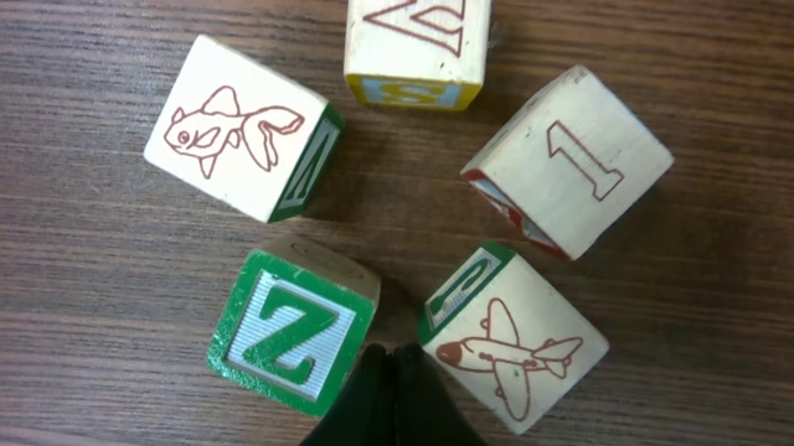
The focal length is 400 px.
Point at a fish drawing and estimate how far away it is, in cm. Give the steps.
Location: (207, 129)
Opposite edges: (173, 116), (276, 153)
Apparent size = sqrt((276 - 173)^2 + (153 - 116)^2) = 109 px
True size ≈ 2.3 cm
Distance = focal length * true size / apparent size = 400 * 2.3 / 109 = 8.4 cm
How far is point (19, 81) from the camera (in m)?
0.113
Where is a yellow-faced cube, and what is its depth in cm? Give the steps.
Location: (417, 39)
Opposite edges: (345, 55), (485, 55)
Apparent size = 485 - 345 = 140 px
True size ≈ 2.9 cm
Distance = focal length * true size / apparent size = 400 * 2.9 / 140 = 8.3 cm
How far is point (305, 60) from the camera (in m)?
0.113
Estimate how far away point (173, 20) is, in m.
0.112
